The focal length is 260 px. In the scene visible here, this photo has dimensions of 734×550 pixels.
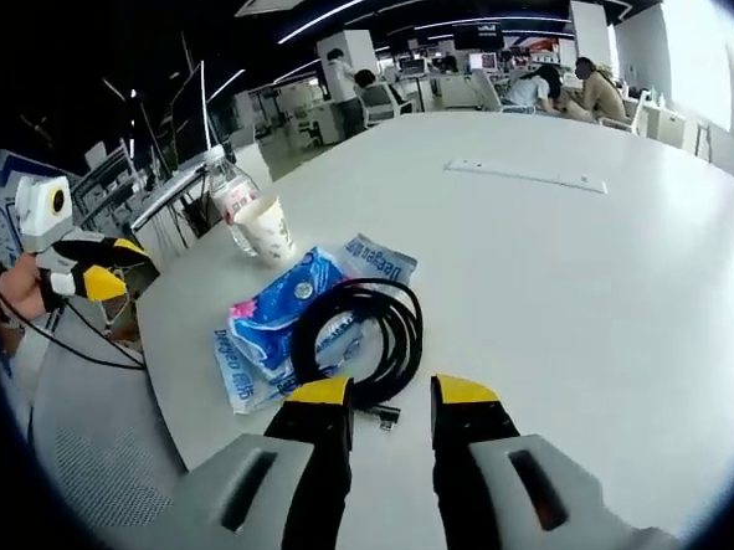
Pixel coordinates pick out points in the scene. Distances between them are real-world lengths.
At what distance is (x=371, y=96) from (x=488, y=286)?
294.5 centimetres

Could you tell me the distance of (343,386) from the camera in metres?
0.094

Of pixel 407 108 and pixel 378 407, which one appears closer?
pixel 378 407

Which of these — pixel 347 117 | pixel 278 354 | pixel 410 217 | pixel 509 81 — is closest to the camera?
pixel 278 354

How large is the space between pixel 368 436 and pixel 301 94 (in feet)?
17.287

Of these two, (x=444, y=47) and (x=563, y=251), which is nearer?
(x=563, y=251)

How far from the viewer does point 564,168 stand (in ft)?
1.128

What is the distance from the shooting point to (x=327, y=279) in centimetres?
24.7

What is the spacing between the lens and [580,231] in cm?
23.2

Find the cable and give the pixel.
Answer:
(303, 348)

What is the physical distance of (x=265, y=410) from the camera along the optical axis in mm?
189

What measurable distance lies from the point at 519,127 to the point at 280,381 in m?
0.804

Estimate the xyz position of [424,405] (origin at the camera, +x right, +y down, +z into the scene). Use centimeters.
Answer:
(3.8, 9.1, 16.3)

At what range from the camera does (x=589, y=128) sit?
0.497m

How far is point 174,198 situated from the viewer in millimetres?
432

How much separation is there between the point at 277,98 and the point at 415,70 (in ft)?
9.337

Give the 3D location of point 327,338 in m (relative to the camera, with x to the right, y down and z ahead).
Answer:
(-0.034, 0.054, 0.217)

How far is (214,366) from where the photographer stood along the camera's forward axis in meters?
0.237
